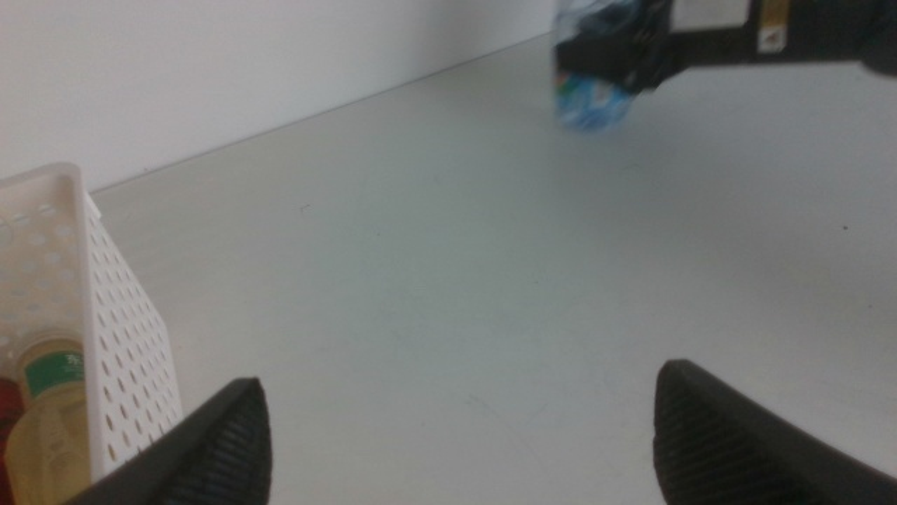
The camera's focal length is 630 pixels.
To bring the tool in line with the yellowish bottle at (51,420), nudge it left.
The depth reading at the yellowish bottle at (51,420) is 36 centimeters.
